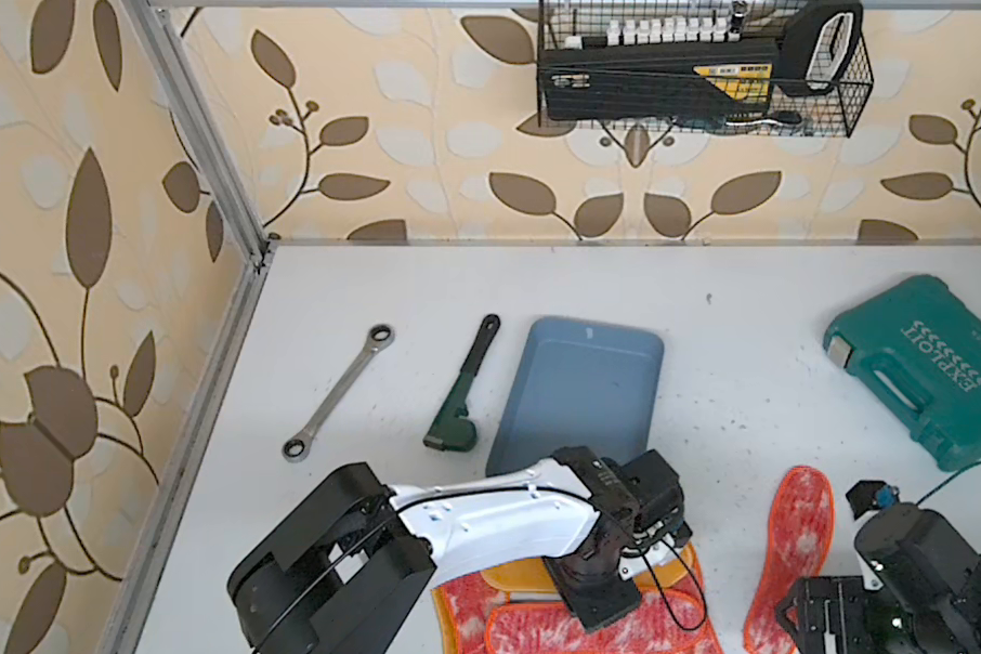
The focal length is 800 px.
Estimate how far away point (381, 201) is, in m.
1.201
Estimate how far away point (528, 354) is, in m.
1.064
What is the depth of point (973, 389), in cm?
100.0
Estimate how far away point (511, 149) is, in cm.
113.2
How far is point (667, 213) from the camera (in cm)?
122.2
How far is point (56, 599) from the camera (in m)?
0.837
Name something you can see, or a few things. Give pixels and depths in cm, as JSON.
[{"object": "green pipe wrench", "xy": [454, 429], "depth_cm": 101.1}, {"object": "green plastic tool case", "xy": [968, 394], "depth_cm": 99.9}, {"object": "silver combination wrench", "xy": [297, 449], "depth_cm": 100.2}, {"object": "aluminium frame", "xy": [239, 224], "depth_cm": 120.6}]
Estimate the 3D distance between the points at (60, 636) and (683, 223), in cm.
94.8
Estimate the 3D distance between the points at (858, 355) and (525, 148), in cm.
53.2
